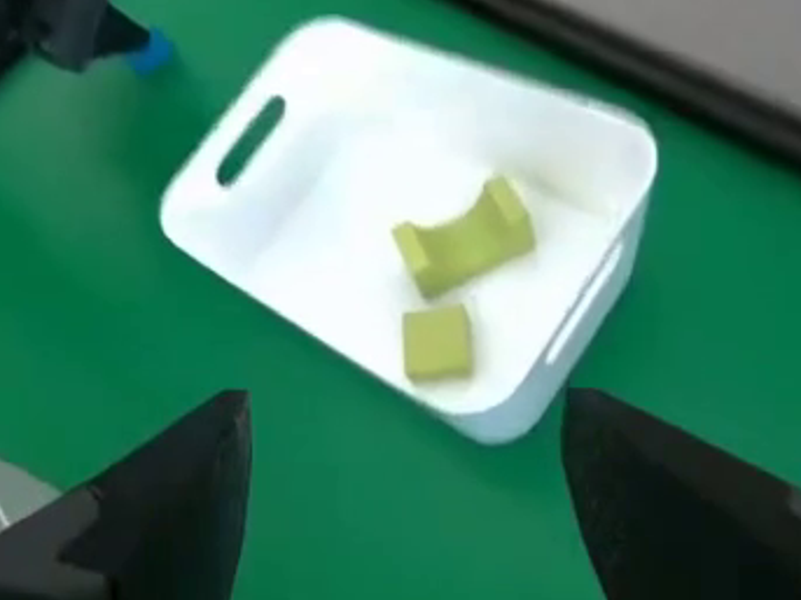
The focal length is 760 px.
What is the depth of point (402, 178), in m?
0.403
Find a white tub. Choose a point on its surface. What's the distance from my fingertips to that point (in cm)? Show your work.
Where the fingertips would meet: pixel (404, 418), depth: about 10.9 cm
White tub: pixel (279, 248), depth: about 41.1 cm
Ahead = object depth - fingertip depth = 41.1 - 10.9 = 30.2 cm
Right of the fingertips: about -3.9 cm
Down from the fingertips: about -4.0 cm
Straight-line distance = sqrt(ahead^2 + right^2 + down^2) = sqrt(30.2^2 + (-3.9)^2 + (-4.0)^2) = 30.7 cm
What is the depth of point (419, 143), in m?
0.405
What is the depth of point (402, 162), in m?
0.408
